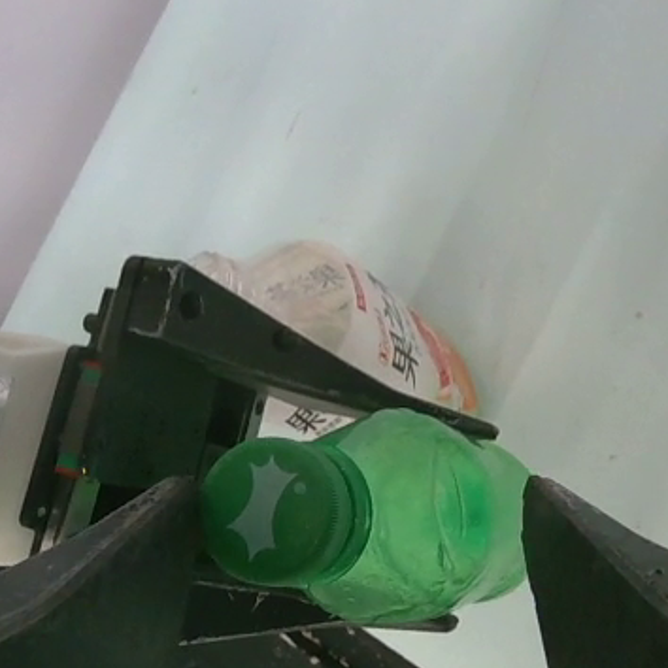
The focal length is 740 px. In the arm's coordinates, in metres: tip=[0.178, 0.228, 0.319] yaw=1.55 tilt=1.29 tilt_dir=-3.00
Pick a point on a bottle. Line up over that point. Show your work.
Bottle: at (389, 516)
Spot straight below the gripper: (361, 497)
Gap right in the picture ≈ -0.007 m (measured parallel to the ground, though from here the point appears right of the landing spot)
Gap up in the picture ≈ 0.001 m
Picture right, in the arm's axes = (cos(yaw), sin(yaw)) = (cos(1.55), sin(1.55)) = (0.021, 1.000)
Picture up, in the arm's axes = (-sin(yaw), cos(yaw)) = (-1.000, 0.021)
Move = gap right · picture right + gap up · picture up = -0.007 · (0.021, 1.000) + 0.001 · (-1.000, 0.021) = (-0.001, -0.007) m
Goal = tip + move = (0.178, 0.228) + (-0.001, -0.007) = (0.177, 0.221) m
Length of the move = √((-0.001)² + (-0.007)²) = 0.007 m
Already lined up (within 0.02 m)? 0.007 < 0.02, so yes
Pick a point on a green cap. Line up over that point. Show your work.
Green cap: at (285, 502)
Spot straight below the gripper: (361, 497)
Gap right in the picture ≈ -0.010 m
Gap up in the picture ≈ -0.003 m
Picture right, in the arm's axes = (cos(yaw), sin(yaw)) = (cos(1.55), sin(1.55)) = (0.021, 1.000)
Picture up, in the arm's axes = (-sin(yaw), cos(yaw)) = (-1.000, 0.021)
Move = gap right · picture right + gap up · picture up = -0.010 · (0.021, 1.000) + (-0.003) · (-1.000, 0.021) = (0.003, -0.010) m
Goal = tip + move = (0.178, 0.228) + (0.003, -0.010) = (0.181, 0.218) m
Length of the move = √(0.003² + (-0.010)²) = 0.010 m
Already lined up (within 0.02 m)? 0.010 < 0.02, so yes
